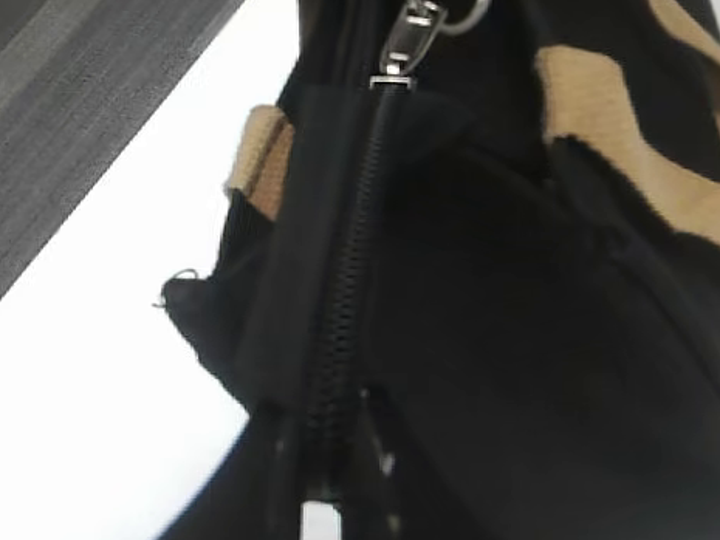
> Measured from the camera, is the spot at pixel (231, 477) farther than the spot at pixel (147, 393)?
(A) No (B) Yes
(A)
> Does the spot at pixel (158, 183) lie farther from the camera than the spot at pixel (426, 494)?
(A) No (B) Yes
(B)
> How far does the spot at pixel (158, 183) sit from the spot at pixel (231, 477)?
(A) 0.606 metres (B) 0.374 metres
(B)
> Where along the depth axis is the spot at pixel (115, 133), counting from the camera?
(A) 2.304 metres (B) 1.534 metres (C) 0.680 metres (D) 1.021 metres
(B)
> How far from the camera would you say the spot at pixel (50, 300) is?
(A) 0.436 metres (B) 0.294 metres
(A)
> Taking depth into account, what's the distance between the spot at pixel (147, 393) and the spot at pixel (115, 133)?
(A) 2.544 metres (B) 1.273 metres
(B)
